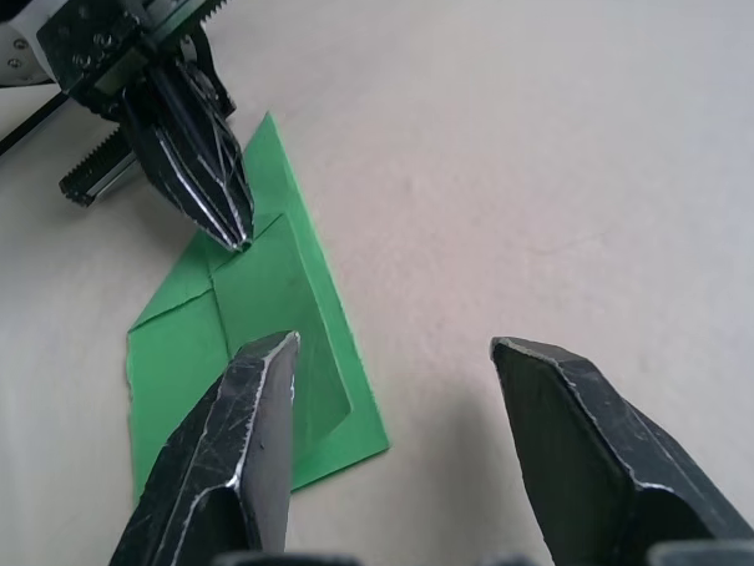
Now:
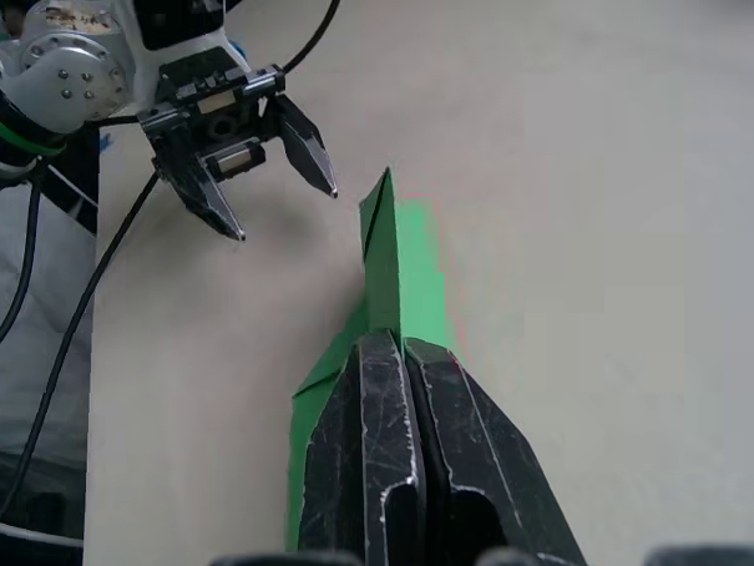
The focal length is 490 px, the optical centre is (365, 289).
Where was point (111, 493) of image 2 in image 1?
out of view
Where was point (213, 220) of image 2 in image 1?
moved
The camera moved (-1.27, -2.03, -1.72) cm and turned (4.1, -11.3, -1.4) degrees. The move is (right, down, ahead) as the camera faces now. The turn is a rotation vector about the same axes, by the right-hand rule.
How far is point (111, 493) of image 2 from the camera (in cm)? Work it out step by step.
Same point in image 1: out of view, so can't triangulate
Estimated depth ≈ 24.4 cm
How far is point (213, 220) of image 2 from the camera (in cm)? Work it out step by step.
Same point in image 1: it moved, so can't triangulate
Estimated depth ≈ 22.9 cm
